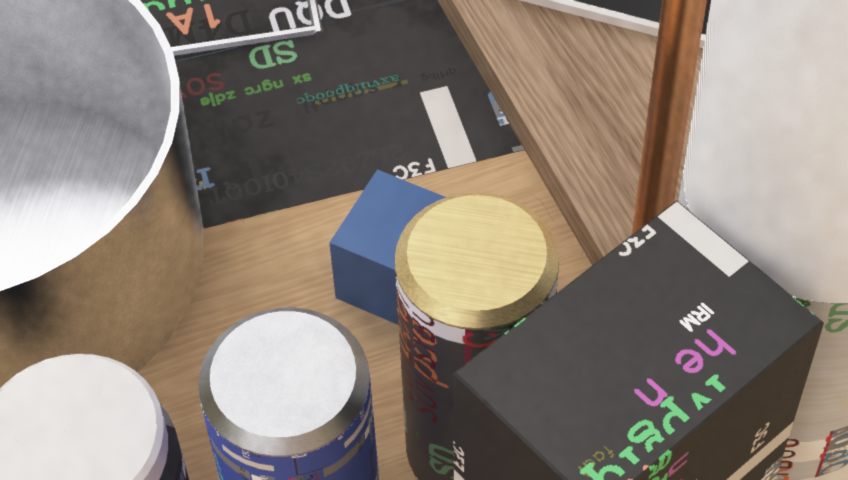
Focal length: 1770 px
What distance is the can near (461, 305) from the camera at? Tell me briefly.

About 0.558 m.

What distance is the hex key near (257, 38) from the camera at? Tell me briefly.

About 0.796 m.

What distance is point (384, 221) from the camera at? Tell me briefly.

About 0.693 m.

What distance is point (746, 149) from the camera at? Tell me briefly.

About 0.496 m.

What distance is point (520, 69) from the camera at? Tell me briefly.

About 0.765 m.

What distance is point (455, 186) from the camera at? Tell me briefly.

About 0.752 m.

